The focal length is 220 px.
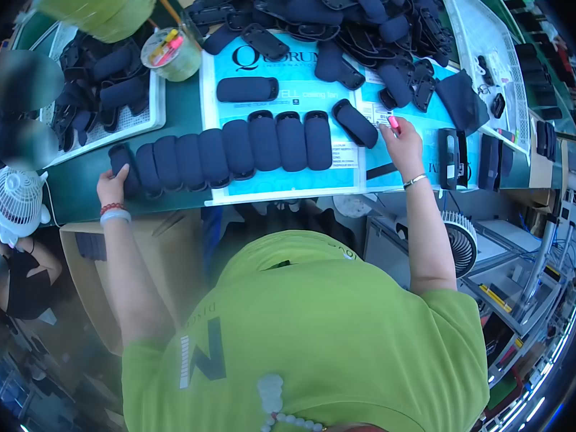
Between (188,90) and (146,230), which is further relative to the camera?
(146,230)

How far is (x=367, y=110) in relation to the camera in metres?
0.426

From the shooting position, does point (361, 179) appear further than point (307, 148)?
Yes

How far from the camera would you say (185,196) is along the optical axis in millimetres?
438

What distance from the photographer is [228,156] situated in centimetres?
41.6

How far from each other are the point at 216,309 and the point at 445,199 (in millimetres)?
1584

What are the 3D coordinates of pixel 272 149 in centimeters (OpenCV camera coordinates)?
(-3.1, -13.0, 42.1)

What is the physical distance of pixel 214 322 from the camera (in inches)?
7.41

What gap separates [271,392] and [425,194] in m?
0.362

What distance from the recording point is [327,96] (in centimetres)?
40.9

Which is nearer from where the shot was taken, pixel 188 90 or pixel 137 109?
pixel 137 109

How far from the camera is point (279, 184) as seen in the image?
461mm

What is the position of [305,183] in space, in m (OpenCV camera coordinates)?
(0.037, -0.069, 0.465)

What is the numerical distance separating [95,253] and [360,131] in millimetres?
804

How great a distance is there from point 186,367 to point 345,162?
45.8cm

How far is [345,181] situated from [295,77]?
25.0 cm

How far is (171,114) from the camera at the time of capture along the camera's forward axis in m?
0.381

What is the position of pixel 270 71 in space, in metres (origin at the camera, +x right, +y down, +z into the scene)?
(-0.033, -0.300, 0.385)

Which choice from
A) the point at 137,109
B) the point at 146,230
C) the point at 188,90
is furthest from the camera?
the point at 146,230

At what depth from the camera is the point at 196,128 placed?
40.2cm

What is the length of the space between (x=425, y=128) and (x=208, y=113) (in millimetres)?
523

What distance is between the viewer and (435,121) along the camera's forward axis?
441 mm

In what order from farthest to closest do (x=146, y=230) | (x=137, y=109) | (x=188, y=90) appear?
(x=146, y=230) → (x=188, y=90) → (x=137, y=109)
